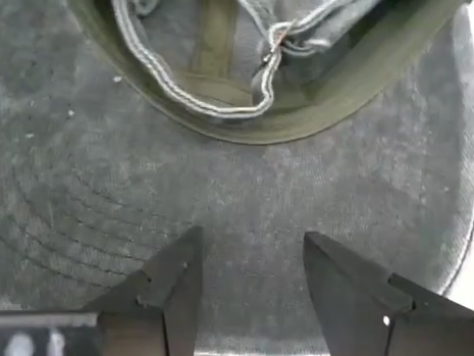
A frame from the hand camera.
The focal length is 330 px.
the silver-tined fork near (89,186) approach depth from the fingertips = not in the image
